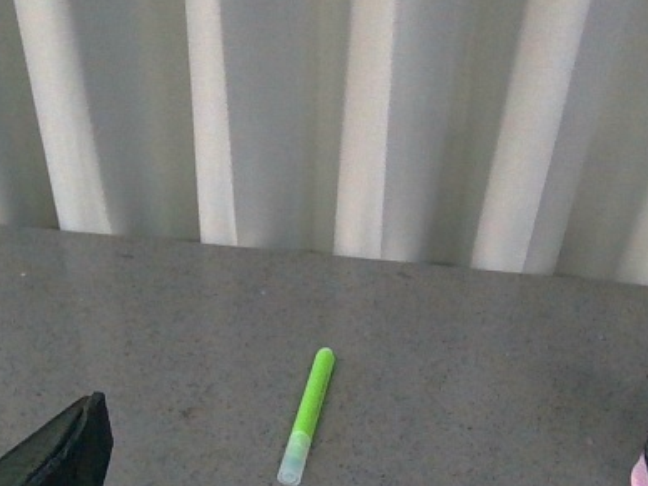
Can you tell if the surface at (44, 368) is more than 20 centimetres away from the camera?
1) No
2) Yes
2
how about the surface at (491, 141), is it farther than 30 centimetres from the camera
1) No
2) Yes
2
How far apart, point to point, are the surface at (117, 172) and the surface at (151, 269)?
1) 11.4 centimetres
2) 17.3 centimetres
1
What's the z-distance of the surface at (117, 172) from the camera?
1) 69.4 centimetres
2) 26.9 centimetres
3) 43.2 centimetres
1
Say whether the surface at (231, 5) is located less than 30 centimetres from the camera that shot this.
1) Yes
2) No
2
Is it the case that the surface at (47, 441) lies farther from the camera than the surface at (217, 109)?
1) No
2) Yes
1
